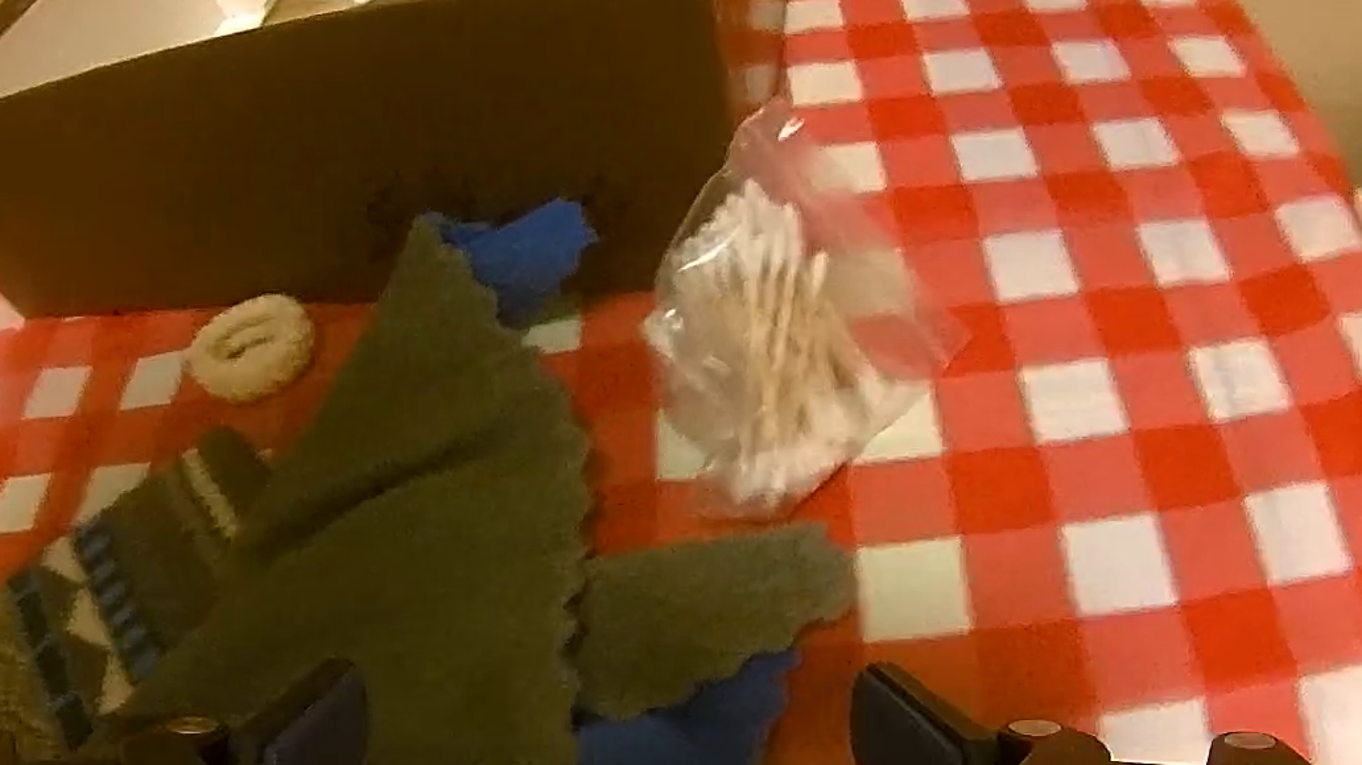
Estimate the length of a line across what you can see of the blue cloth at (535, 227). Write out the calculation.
True size ≈ 3.7 cm
Edges: (473, 272), (572, 202)
Size in pixels = √((572 − 473)² + (272 − 202)²) = 121 px
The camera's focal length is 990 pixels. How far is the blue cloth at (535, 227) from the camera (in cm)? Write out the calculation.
Distance = focal length × true size ÷ size in pixels = 990 × 3.7 ÷ 121 = 30.3 cm
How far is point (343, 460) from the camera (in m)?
0.276
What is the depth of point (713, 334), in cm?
26.2
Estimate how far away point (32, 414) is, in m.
0.368
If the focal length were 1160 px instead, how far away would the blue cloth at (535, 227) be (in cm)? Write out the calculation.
Distance = focal length × true size ÷ size in pixels = 1160 × 3.7 ÷ 121 = 35.5 cm
